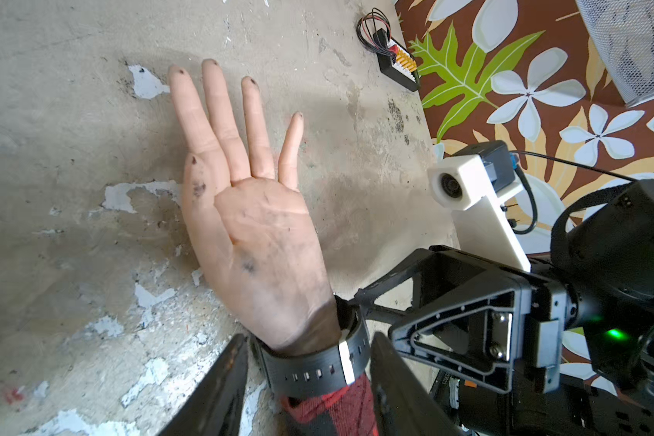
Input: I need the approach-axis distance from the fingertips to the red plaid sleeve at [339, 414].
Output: 1.2 in
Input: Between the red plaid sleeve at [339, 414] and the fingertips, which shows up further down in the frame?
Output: The red plaid sleeve at [339, 414]
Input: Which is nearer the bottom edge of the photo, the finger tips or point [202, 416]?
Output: Point [202, 416]
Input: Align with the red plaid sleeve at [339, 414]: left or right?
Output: Right
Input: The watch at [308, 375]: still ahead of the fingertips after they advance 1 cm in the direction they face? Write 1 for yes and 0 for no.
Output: 1
